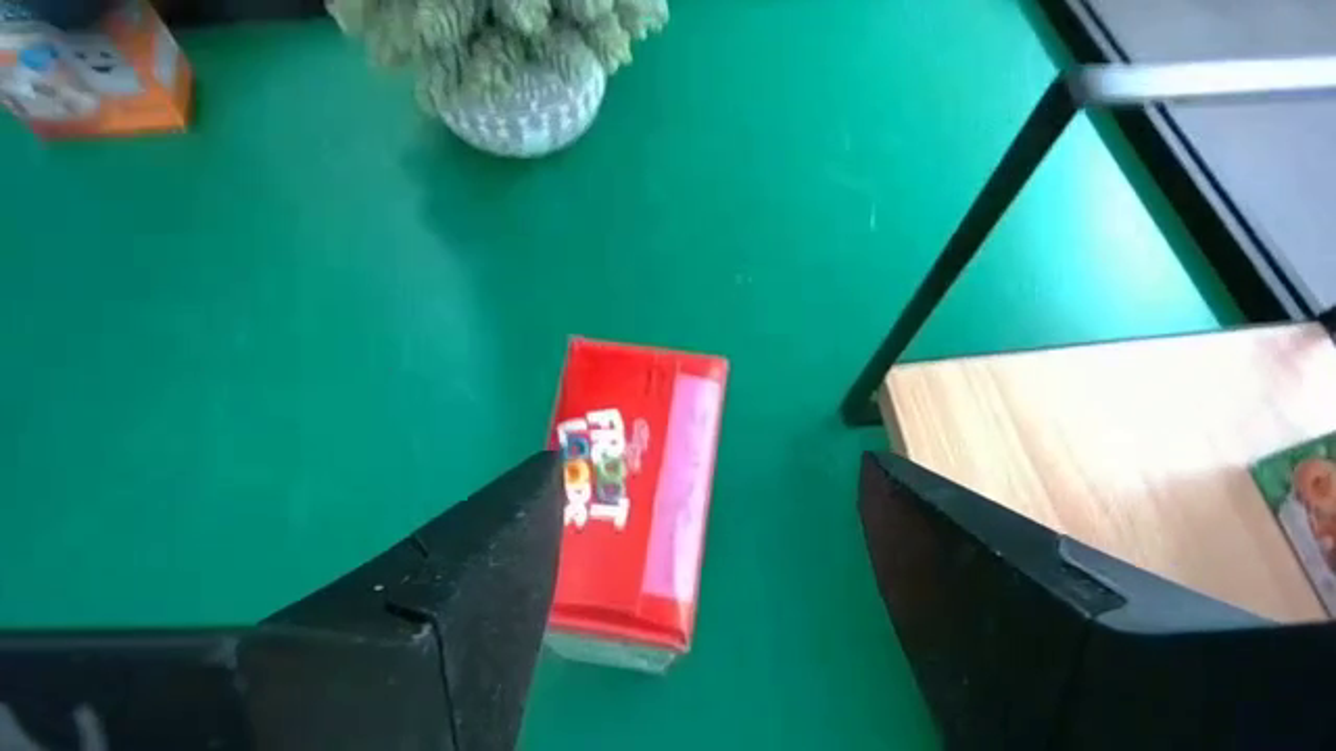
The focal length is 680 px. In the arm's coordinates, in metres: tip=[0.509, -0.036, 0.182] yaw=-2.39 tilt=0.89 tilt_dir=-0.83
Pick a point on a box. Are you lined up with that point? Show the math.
Box: pixel (610, 576)
Going straight down, the gripper lands at: (685, 654)
Error right in the picture: about -0.021 m
Error up in the picture: about -0.005 m (measured parallel to the ground, though from here the point appears above the landing spot)
Picture right, in the arm's axes = (cos(yaw), sin(yaw)) = (cos(-2.39), sin(-2.39)) = (-0.731, -0.683)
Picture up, in the arm's axes = (-sin(yaw), cos(yaw)) = (0.683, -0.731)
Move = error right * picture right + error up * picture up = -0.021 * (-0.731, -0.683) + (-0.005) * (0.683, -0.731) = (0.012, 0.018) m
New position = tip + move = (0.509, -0.036) + (0.012, 0.018) = (0.521, -0.018) m
Distance to move = sqrt(0.012^2 + 0.018^2) = 0.022 m
Lined up (within 0.02 m)? 0.022 >= 0.02, so no
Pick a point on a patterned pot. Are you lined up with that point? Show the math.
Patterned pot: pixel (527, 124)
Going straight down, the gripper lands at: (685, 654)
Error right in the picture: about -0.075 m
Error up in the picture: about 0.227 m
Picture right, in the arm's axes = (cos(yaw), sin(yaw)) = (cos(-2.39), sin(-2.39)) = (-0.731, -0.683)
Picture up, in the arm's axes = (-sin(yaw), cos(yaw)) = (0.683, -0.731)
Move = error right * picture right + error up * picture up = -0.075 * (-0.731, -0.683) + 0.227 * (0.683, -0.731) = (0.210, -0.115) m
New position = tip + move = (0.509, -0.036) + (0.210, -0.115) = (0.719, -0.151) m
Distance to move = sqrt(0.210^2 + (-0.115)^2) = 0.239 m
Lined up (within 0.02 m)? 0.239 >= 0.02, so no
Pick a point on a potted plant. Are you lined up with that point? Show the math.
Potted plant: pixel (512, 61)
Going straight down, the gripper lands at: (685, 654)
Error right in the picture: about -0.072 m
Error up in the picture: about 0.213 m
Picture right, in the arm's axes = (cos(yaw), sin(yaw)) = (cos(-2.39), sin(-2.39)) = (-0.731, -0.683)
Picture up, in the arm's axes = (-sin(yaw), cos(yaw)) = (0.683, -0.731)
Move = error right * picture right + error up * picture up = -0.072 * (-0.731, -0.683) + 0.213 * (0.683, -0.731) = (0.198, -0.107) m
New position = tip + move = (0.509, -0.036) + (0.198, -0.107) = (0.707, -0.143) m
Distance to move = sqrt(0.198^2 + (-0.107)^2) = 0.225 m
Lined up (within 0.02 m)? 0.225 >= 0.02, so no
